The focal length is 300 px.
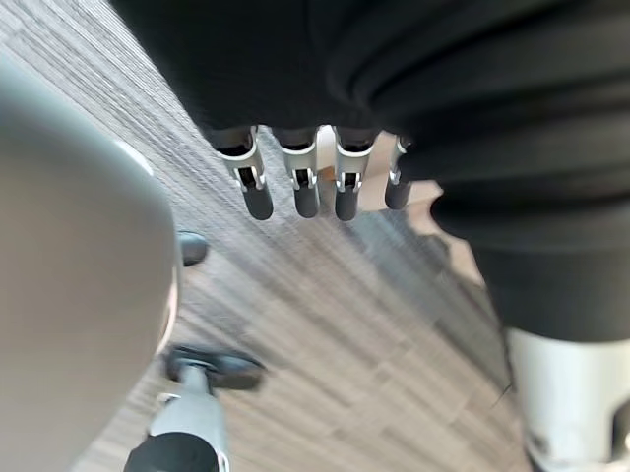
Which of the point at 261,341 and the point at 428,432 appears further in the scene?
the point at 428,432

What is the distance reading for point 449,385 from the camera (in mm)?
865

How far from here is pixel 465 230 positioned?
0.069m

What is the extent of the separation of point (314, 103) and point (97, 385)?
151mm

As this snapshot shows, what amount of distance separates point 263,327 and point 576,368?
617 mm

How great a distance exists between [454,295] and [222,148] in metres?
0.786

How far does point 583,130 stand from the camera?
0.046 meters

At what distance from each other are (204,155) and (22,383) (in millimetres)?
479

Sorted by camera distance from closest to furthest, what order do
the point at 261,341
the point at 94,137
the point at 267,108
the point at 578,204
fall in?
the point at 578,204, the point at 267,108, the point at 94,137, the point at 261,341

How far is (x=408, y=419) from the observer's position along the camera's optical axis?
0.846 m

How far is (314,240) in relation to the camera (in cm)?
62.7

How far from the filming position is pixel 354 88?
64mm

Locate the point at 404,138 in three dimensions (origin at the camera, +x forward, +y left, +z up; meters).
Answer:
(0.068, -0.018, 0.025)

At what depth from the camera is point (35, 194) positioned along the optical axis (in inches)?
3.83

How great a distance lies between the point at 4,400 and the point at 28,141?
0.088 m

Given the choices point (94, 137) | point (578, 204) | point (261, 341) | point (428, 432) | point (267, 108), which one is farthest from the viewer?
point (428, 432)

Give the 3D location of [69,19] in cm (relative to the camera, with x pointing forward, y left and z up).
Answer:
(42.6, 37.0, 33.0)

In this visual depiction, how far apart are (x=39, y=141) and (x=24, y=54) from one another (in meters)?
0.515

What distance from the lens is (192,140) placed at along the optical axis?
509mm

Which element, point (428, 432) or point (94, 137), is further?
point (428, 432)

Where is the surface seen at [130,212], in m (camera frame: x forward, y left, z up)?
(0.134, 0.087, 0.015)

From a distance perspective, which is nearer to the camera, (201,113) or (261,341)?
(201,113)

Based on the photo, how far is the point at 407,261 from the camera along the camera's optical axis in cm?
70.6
